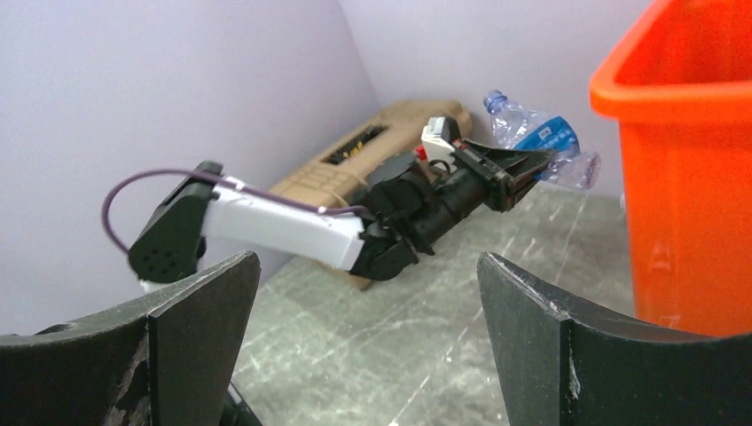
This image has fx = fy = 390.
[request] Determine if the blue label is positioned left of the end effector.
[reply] no
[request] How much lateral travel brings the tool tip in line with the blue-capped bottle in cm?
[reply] right by 19.9 centimetres
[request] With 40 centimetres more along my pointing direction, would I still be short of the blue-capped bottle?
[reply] no
